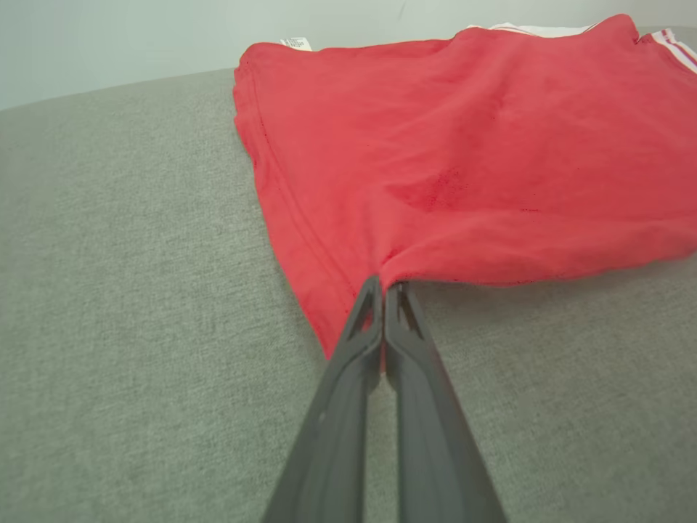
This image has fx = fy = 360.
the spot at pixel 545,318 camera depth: 14.6 cm.
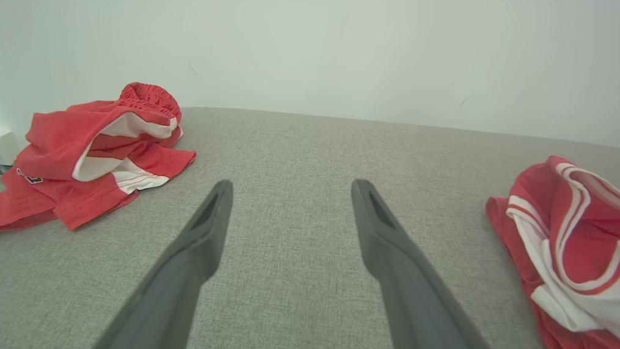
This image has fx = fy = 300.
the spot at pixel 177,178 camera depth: 29.5 cm.
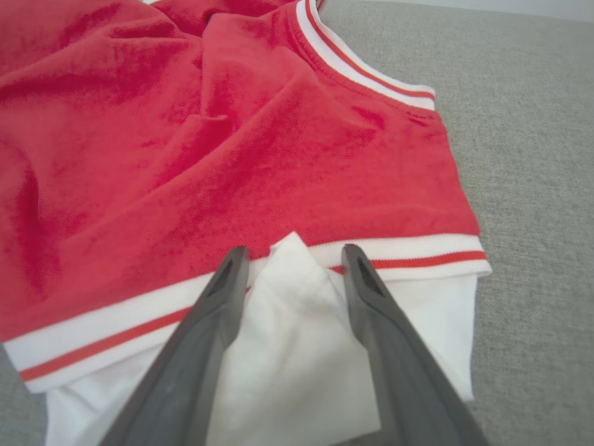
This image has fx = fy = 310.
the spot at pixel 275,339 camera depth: 9.0 cm.
